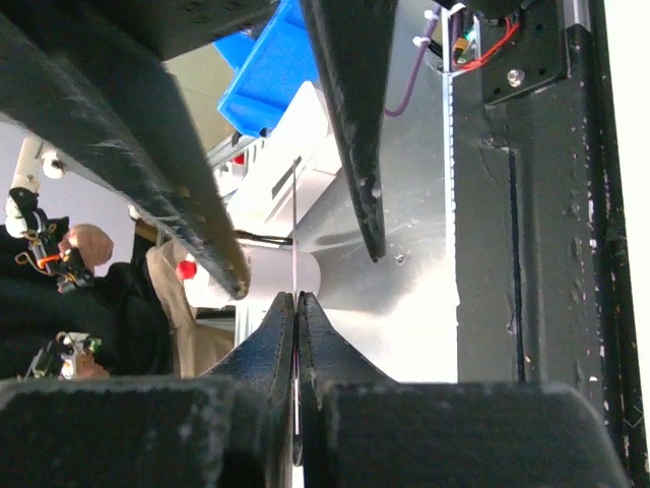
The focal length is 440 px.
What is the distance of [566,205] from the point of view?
0.34 metres

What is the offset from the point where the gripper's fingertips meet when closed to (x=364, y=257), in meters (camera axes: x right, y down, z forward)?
(0.055, -0.001, 0.376)

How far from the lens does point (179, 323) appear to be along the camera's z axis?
99.1 cm

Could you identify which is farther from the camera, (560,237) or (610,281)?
(560,237)

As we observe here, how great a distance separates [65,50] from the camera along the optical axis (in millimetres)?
74

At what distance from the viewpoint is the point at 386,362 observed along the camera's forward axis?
47.9 cm

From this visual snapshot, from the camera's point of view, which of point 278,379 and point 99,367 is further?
point 99,367

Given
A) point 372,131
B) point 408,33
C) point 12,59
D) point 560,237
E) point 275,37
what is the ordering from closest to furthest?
point 12,59, point 372,131, point 560,237, point 408,33, point 275,37

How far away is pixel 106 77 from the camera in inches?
3.40

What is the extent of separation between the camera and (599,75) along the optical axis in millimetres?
341

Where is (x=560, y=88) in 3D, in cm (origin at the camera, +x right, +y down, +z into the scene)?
(18.6, -12.3, 35.7)

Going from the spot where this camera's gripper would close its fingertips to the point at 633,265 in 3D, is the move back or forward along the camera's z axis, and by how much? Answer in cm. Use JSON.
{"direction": "forward", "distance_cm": 15.9}

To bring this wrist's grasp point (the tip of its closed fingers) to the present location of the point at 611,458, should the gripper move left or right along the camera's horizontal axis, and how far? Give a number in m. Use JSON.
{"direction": "right", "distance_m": 0.030}

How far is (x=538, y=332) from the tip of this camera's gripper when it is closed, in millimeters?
272

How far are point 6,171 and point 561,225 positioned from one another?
2018 mm

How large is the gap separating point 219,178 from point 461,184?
586 millimetres

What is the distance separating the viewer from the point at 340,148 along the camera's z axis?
4.00 inches

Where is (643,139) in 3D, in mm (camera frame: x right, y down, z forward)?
(219, -72, 312)

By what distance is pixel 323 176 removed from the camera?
57.1cm

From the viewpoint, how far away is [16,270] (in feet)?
3.17

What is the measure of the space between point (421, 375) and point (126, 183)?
396 mm

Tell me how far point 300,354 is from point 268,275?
0.45 m

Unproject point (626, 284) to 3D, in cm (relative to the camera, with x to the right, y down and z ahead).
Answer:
(20.7, 2.8, 31.0)

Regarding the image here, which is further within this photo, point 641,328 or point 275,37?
point 275,37

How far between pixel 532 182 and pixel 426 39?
211 millimetres

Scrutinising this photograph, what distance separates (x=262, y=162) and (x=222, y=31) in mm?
502

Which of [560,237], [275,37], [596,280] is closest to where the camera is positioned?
[596,280]
